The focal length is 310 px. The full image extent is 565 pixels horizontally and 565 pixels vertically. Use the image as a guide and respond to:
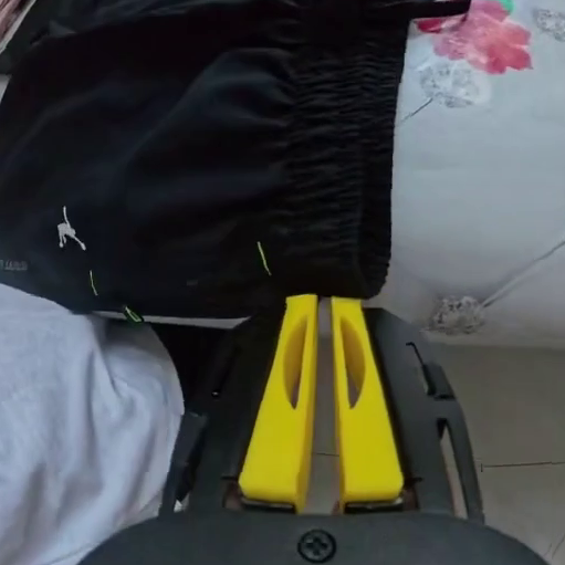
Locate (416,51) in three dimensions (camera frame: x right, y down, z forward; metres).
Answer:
(0.081, -0.149, 0.156)

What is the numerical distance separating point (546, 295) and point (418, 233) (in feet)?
0.29

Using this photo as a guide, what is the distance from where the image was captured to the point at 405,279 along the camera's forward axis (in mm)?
169

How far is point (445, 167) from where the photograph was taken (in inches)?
6.05

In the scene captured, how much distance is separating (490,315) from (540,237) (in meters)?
0.06

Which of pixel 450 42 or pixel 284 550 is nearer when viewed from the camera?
pixel 284 550

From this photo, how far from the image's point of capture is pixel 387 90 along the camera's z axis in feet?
0.53

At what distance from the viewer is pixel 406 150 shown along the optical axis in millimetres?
160

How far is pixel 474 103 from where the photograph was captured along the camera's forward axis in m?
0.15

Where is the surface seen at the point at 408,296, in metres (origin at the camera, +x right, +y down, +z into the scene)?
(0.073, 0.008, 0.171)

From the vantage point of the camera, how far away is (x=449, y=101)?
0.15m

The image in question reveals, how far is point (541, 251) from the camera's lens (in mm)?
139

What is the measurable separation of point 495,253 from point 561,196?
2.23 inches

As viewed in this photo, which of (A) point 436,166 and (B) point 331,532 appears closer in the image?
(B) point 331,532

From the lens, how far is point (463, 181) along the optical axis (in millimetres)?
151

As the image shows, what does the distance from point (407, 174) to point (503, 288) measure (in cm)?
8.6

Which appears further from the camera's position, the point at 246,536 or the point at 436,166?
the point at 436,166

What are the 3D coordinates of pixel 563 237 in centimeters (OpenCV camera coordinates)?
(16.0, -3.0, 13.3)

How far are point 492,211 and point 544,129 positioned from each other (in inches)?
2.71

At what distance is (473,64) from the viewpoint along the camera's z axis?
0.478ft
